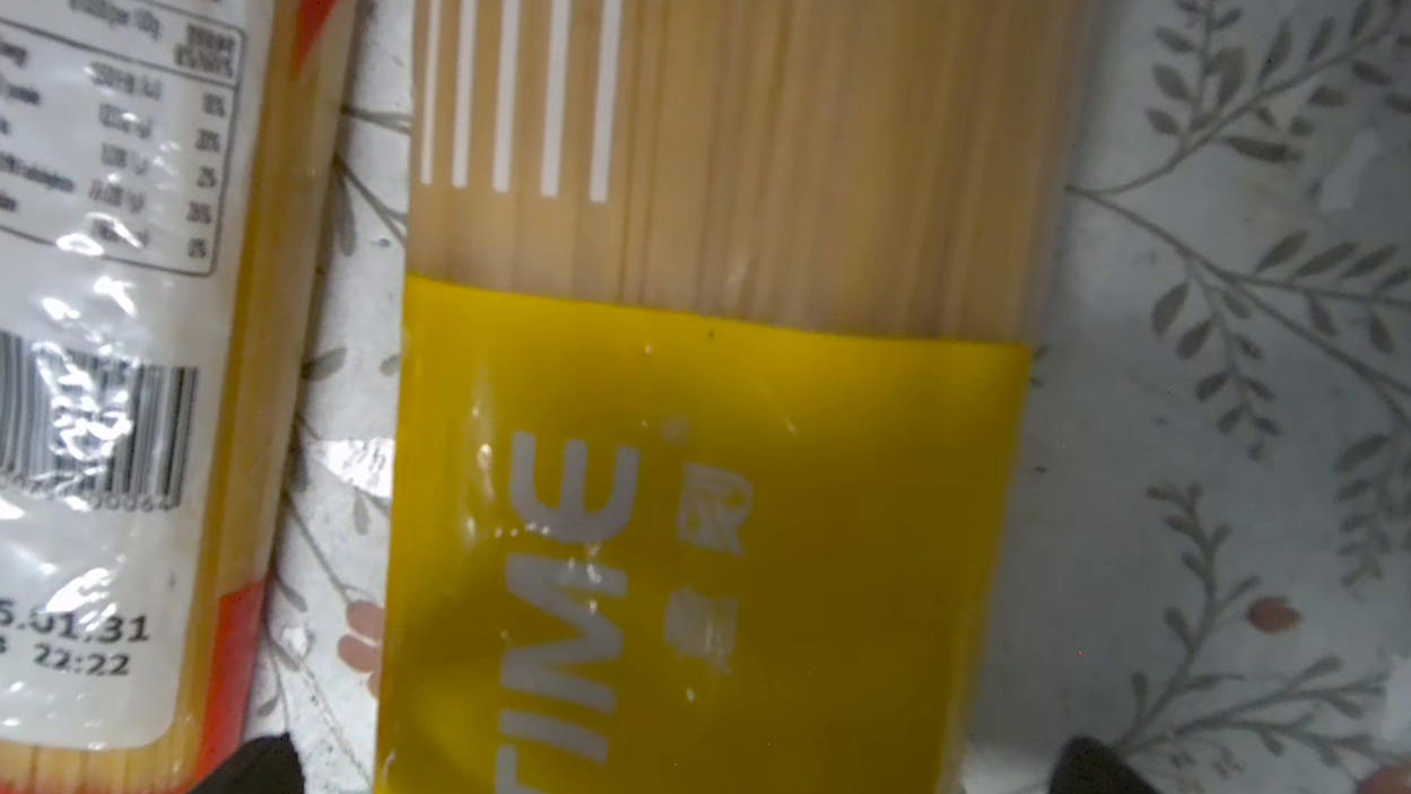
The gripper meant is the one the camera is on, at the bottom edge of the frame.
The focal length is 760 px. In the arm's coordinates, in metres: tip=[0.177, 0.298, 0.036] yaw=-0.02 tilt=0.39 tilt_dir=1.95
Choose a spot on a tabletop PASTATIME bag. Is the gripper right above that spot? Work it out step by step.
Tabletop PASTATIME bag: pixel (710, 511)
Spot straight below the gripper: (666, 783)
Gap right in the image ≈ 0.005 m
Gap up in the image ≈ 0.034 m
Image right, in the arm's axes = (cos(yaw), sin(yaw)) = (cos(-0.02), sin(-0.02)) = (1.000, -0.020)
Image up, in the arm's axes = (-sin(yaw), cos(yaw)) = (0.020, 1.000)
Move = gap right × image right + gap up × image up = 0.005 × (1.000, -0.020) + 0.034 × (0.020, 1.000) = (0.006, 0.034) m
New position = tip + move = (0.177, 0.298) + (0.006, 0.034) = (0.183, 0.332) m
Distance to move = √(0.006² + 0.034²) = 0.035 m
Lined up (within 0.02 m)? 0.035 ≥ 0.02, so no
